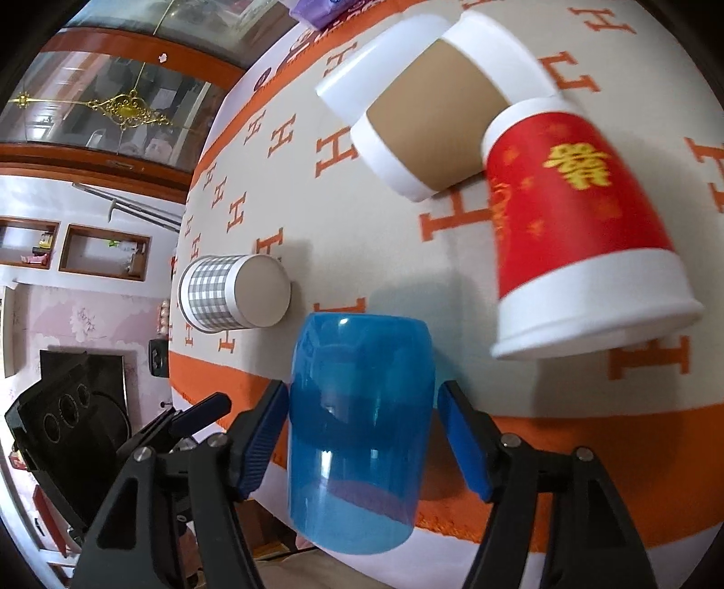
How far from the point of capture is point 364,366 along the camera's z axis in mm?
94

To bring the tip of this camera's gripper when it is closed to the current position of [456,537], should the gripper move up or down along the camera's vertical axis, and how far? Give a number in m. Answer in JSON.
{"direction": "down", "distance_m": 0.086}

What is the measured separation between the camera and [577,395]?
0.280 ft

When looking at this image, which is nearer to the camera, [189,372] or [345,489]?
[345,489]

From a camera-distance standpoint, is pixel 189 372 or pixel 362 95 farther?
pixel 189 372

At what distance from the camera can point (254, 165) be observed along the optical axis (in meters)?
0.285

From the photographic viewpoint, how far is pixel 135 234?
1189 mm

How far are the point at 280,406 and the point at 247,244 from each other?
21.3cm

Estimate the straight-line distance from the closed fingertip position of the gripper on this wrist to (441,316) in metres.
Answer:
0.050

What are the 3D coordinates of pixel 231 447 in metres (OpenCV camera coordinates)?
(-0.041, 0.042, 0.072)

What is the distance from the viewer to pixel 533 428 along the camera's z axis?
0.096 m

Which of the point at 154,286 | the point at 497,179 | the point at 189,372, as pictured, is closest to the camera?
the point at 497,179

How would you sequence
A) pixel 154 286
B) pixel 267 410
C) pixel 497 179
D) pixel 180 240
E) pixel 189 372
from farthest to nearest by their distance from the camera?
pixel 154 286
pixel 180 240
pixel 189 372
pixel 267 410
pixel 497 179

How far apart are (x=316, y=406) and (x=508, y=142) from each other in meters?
0.111

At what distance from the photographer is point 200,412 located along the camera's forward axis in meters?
0.171

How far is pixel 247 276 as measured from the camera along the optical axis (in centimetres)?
17.3

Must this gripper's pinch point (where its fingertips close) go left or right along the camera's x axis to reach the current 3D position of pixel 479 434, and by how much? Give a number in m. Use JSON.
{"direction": "right", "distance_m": 0.037}

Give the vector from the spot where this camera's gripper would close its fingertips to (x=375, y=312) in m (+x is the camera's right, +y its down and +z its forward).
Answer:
(0.006, -0.036, 0.026)

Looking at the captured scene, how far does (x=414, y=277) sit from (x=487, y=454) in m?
0.095

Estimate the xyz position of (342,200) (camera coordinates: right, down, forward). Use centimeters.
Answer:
(-1.4, -7.7, 18.0)

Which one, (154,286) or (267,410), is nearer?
(267,410)

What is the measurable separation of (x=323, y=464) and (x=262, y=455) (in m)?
0.024

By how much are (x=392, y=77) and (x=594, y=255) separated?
0.128 meters

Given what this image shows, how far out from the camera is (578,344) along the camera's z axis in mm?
51

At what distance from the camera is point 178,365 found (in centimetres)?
42.9

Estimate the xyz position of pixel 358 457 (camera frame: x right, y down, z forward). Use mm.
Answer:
(-2, 53, 91)

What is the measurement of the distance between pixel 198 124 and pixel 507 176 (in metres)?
1.282
